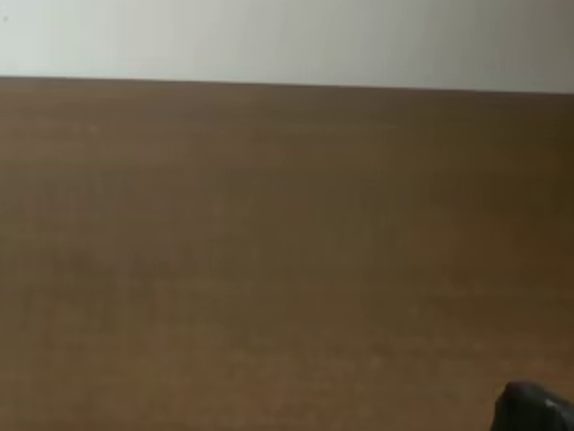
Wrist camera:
Operator: What's the z-distance of point 368,220 from the camera? In millimetres, please. No need to be exact.
Robot: 471 millimetres
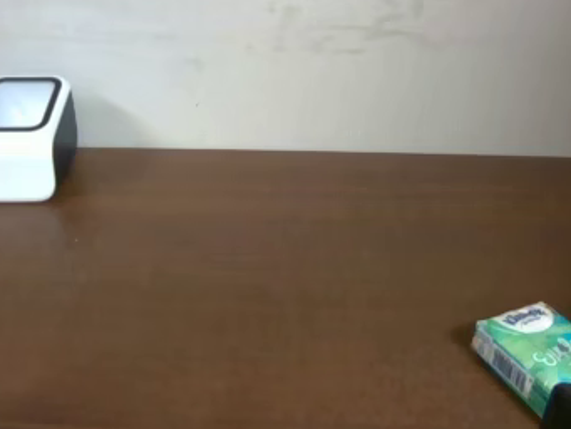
Operator: What's the z-distance of point 312,267 from the camera? In millimetres, please. No need to be exact.
Robot: 431 millimetres
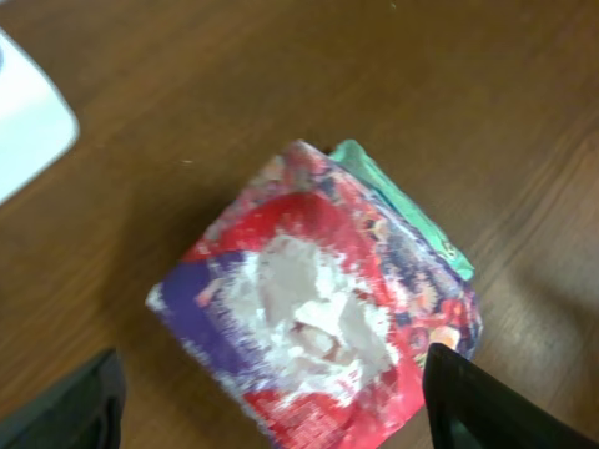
Operator: What's the z-distance of point 250,256 from the camera? In millimetres, please. No need to be exact.
Robot: 201 millimetres
